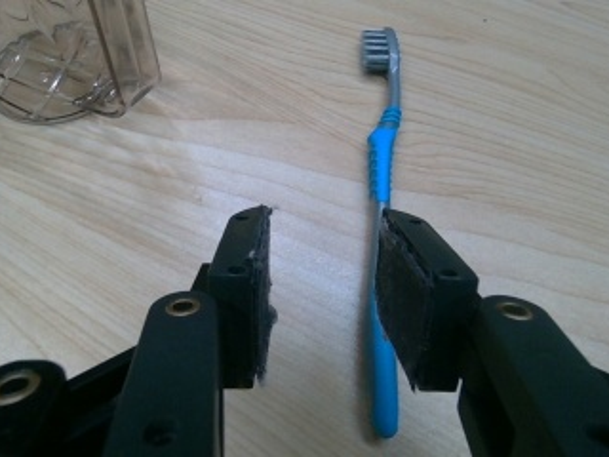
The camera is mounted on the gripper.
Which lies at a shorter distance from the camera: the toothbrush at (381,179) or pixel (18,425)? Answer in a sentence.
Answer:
Between the toothbrush at (381,179) and pixel (18,425), the one more in the foreground is pixel (18,425).
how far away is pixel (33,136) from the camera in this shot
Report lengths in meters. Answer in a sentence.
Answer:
Measured from the camera, pixel (33,136) is 0.174 m away.
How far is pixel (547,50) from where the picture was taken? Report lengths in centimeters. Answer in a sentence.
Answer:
The range from the camera to pixel (547,50) is 22.2 cm.
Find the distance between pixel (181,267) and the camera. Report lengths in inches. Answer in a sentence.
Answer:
Relative to the camera, pixel (181,267) sits at a depth of 5.9 in.
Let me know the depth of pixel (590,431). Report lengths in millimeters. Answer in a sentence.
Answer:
The camera sees pixel (590,431) at a depth of 51 mm.
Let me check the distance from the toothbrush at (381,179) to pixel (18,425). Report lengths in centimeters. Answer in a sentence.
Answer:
The actual distance between the toothbrush at (381,179) and pixel (18,425) is close to 13.5 cm.
